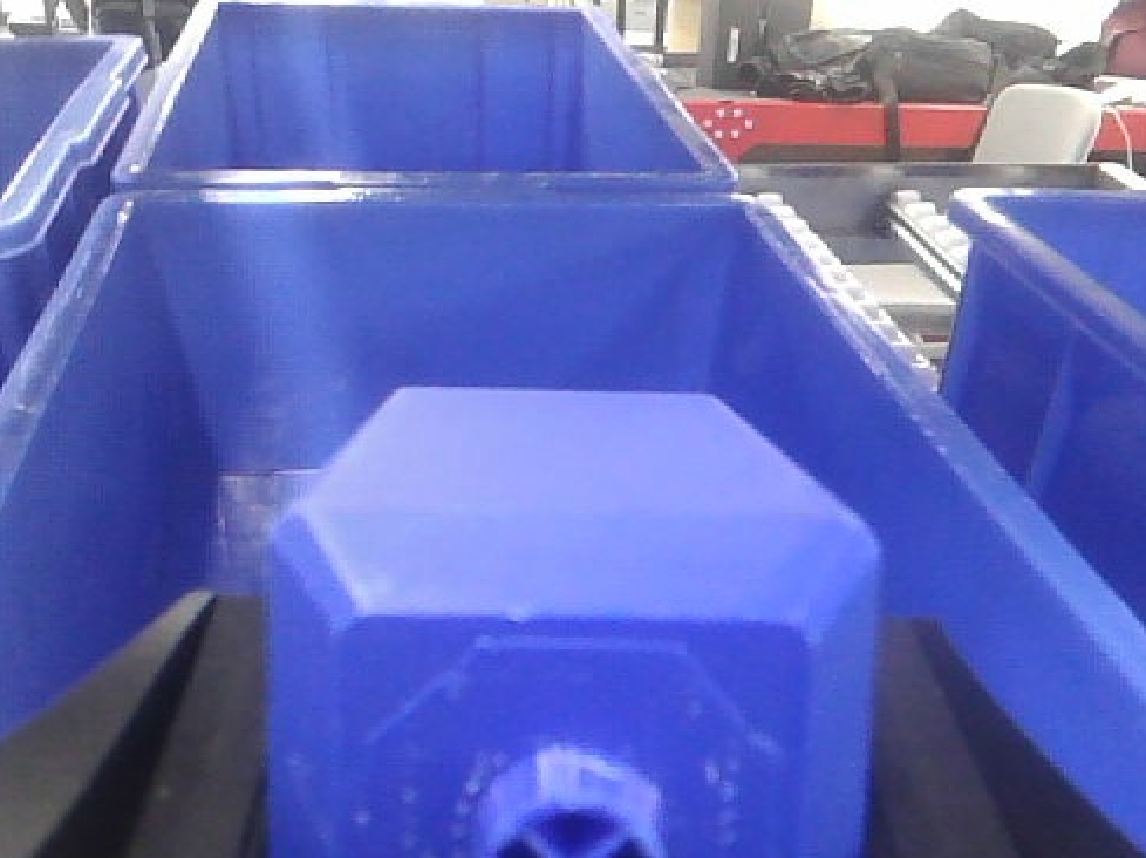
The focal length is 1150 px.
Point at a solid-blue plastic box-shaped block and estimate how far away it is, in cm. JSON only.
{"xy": [573, 620], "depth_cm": 7.2}
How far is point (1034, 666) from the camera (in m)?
0.36
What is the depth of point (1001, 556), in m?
0.38
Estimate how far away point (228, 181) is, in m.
0.60
